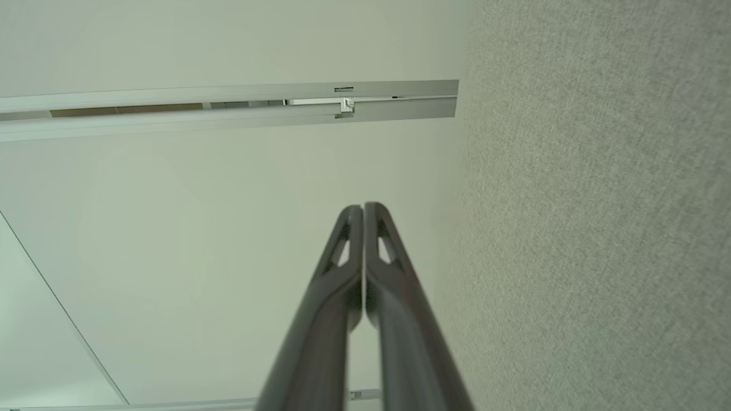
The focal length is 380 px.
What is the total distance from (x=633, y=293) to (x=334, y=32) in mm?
606

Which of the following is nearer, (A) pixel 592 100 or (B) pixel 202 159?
(A) pixel 592 100

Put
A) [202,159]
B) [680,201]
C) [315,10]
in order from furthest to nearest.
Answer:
1. [202,159]
2. [315,10]
3. [680,201]

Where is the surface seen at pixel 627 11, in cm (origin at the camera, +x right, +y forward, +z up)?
(11.3, 16.3, 8.4)

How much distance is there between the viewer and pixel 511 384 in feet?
0.99

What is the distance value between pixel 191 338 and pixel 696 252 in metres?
1.17

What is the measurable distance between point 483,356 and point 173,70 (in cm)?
66.3

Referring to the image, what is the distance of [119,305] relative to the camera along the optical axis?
0.98 meters

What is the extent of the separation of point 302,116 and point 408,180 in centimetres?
26.4

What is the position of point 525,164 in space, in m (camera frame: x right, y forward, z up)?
(0.106, 0.257, 0.027)

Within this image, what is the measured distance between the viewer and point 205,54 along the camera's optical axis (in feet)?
2.14

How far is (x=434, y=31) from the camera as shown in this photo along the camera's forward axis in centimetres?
65.9

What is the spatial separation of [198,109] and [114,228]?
36.8 centimetres

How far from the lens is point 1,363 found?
1097 mm

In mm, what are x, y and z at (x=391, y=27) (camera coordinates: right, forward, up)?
(47, 650, 307)

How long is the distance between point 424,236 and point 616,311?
742 mm

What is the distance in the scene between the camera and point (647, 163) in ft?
0.53

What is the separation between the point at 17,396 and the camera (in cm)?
119.9

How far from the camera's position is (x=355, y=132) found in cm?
76.0

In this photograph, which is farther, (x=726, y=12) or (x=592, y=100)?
(x=592, y=100)

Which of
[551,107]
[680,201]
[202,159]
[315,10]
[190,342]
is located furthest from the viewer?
[190,342]

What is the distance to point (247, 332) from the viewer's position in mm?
1081

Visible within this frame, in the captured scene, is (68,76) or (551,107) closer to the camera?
(551,107)
